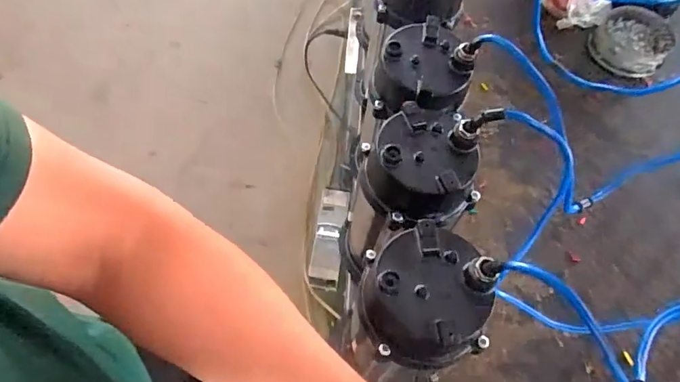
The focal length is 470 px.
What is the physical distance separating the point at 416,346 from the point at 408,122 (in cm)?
23.3

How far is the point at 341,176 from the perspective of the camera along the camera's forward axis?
1.663 meters

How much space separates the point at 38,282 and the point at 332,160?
1556mm

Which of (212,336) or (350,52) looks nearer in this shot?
(212,336)

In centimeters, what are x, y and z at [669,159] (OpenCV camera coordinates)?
(42.1, -4.0, 60.4)

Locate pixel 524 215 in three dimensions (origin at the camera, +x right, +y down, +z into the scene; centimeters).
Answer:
(30.7, 4.1, 78.8)

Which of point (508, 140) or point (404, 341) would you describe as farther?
point (508, 140)

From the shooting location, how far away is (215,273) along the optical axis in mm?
337

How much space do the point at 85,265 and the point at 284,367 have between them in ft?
0.524

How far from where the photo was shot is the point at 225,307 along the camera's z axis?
341mm

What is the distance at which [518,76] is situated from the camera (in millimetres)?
882

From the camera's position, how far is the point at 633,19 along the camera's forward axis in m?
0.956

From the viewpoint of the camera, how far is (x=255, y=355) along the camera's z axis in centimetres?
35.5

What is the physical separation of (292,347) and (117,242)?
5.83 inches

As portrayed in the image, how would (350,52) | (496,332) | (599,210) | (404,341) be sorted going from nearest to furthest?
(404,341)
(496,332)
(599,210)
(350,52)

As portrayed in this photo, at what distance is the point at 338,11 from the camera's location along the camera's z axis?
6.480ft

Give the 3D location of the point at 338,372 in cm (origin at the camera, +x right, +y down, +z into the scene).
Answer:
(-0.1, 14.3, 37.3)

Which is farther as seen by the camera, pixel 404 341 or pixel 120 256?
pixel 404 341

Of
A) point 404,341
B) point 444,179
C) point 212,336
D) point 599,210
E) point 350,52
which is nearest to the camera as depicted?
point 212,336

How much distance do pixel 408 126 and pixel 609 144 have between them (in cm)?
49.0

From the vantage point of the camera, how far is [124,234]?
0.309 meters

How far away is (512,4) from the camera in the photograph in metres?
1.010

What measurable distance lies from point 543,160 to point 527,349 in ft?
1.054
